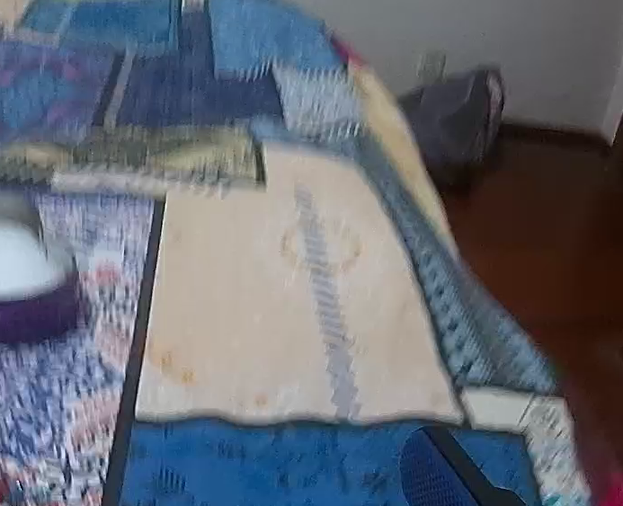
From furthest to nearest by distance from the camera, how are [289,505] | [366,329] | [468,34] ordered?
1. [468,34]
2. [366,329]
3. [289,505]

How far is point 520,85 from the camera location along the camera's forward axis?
6.000 feet

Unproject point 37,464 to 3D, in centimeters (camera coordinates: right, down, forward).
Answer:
(-10.7, 8.6, 19.3)

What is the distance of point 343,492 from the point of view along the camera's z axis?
206 millimetres

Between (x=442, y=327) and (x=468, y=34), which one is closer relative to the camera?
(x=442, y=327)

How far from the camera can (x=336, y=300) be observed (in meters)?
0.32

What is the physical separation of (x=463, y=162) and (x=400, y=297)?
1.23m

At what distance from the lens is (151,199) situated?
0.37 meters

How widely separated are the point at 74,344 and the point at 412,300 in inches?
7.75

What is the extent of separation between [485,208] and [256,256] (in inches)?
52.16

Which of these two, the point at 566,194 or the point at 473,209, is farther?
the point at 566,194

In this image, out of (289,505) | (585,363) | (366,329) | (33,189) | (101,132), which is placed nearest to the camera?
(289,505)

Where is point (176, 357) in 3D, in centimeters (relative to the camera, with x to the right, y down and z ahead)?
(-6.6, 5.2, 26.7)

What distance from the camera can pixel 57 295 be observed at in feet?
0.83

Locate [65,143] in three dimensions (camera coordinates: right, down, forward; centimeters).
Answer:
(-19.6, -9.2, 41.4)

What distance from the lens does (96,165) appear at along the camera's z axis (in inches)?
15.45

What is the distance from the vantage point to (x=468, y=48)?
1.70 meters

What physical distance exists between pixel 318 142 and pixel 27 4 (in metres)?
0.55

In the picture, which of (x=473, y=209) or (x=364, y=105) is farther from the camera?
(x=473, y=209)

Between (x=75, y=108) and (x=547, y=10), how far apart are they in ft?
5.49

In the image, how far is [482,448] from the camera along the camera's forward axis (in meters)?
0.26

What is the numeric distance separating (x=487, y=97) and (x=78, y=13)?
115.9cm

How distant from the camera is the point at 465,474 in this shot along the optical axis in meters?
0.10
